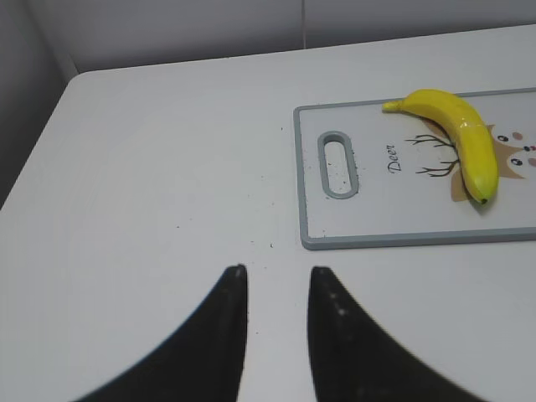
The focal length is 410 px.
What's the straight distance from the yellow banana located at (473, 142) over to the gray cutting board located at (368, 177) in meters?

0.109 m

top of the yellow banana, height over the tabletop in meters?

0.042 m

